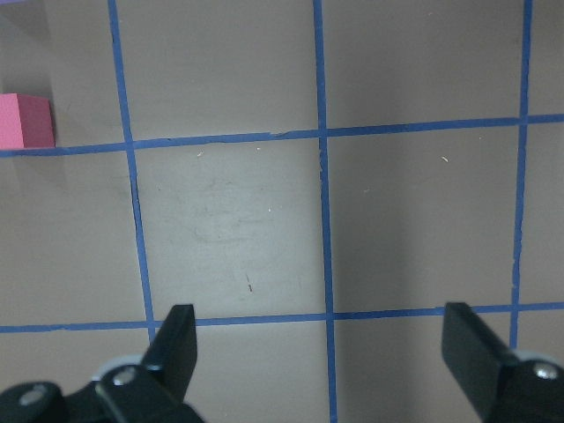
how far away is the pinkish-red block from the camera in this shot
about 46.1 centimetres

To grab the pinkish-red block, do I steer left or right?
left

